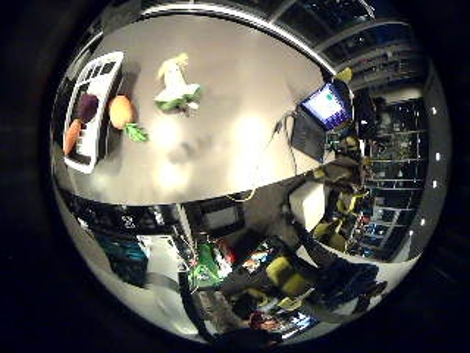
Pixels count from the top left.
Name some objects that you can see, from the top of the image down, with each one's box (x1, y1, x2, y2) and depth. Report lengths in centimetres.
green and white toy vegetable: [154, 53, 201, 112]; 27.5 cm
black laptop: [291, 81, 352, 162]; 54.5 cm
green leaf: [156, 99, 185, 112]; 27.6 cm
yellow chair: [313, 166, 326, 179]; 159.4 cm
white box: [289, 181, 325, 231]; 113.8 cm

